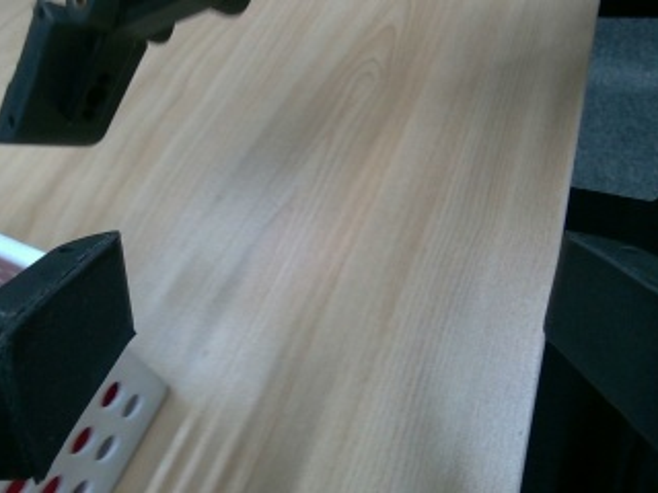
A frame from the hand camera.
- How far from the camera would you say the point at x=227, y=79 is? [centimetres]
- about 29.2 centimetres
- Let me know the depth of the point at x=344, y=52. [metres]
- about 0.294 metres
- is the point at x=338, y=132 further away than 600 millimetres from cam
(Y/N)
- N
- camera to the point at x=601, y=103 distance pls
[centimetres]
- about 106.9 centimetres
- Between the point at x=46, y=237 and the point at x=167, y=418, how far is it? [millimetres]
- about 130 millimetres
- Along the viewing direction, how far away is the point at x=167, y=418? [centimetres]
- about 17.2 centimetres
